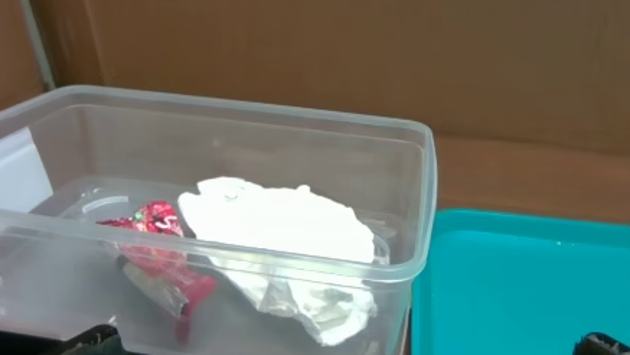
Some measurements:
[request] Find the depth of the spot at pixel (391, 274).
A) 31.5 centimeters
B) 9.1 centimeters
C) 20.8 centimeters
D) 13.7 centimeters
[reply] C
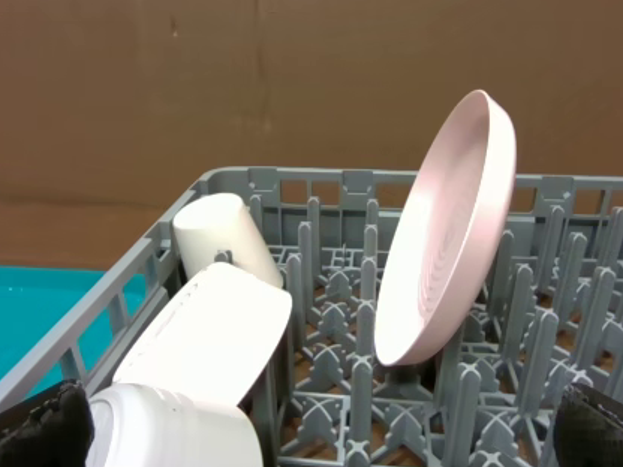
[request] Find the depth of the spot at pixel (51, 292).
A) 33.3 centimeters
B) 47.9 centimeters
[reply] B
